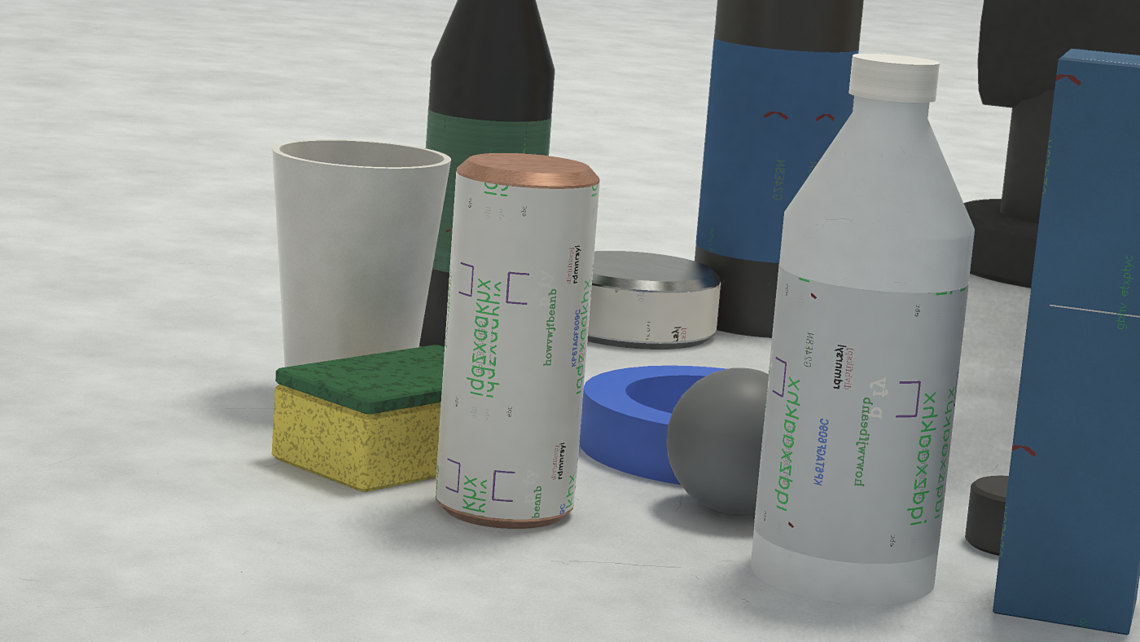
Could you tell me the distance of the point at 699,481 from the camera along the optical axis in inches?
35.64

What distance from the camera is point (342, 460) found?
921 mm

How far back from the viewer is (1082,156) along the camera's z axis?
794 mm

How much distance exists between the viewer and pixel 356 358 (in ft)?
3.18

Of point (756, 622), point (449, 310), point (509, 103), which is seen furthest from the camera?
point (509, 103)

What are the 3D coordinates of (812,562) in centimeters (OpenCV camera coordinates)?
(8.5, 8.4, 83.1)

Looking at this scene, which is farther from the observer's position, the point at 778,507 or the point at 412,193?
the point at 412,193

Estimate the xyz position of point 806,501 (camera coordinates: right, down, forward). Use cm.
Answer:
(8.2, 6.3, 82.9)

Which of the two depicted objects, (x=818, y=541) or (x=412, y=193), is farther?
(x=412, y=193)

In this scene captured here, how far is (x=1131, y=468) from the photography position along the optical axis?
2.652 ft

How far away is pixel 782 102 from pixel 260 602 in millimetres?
521

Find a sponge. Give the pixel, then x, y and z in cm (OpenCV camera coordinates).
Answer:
(361, 417), at (-8.0, 3.7, 91.1)

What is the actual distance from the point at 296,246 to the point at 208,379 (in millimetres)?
95

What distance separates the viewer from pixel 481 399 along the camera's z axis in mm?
873

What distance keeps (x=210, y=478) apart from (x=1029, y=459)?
0.31 meters

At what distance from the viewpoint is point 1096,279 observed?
0.80 metres

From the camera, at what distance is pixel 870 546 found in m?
0.83

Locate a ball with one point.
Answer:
(720, 439)

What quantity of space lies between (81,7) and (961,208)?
1.97 meters
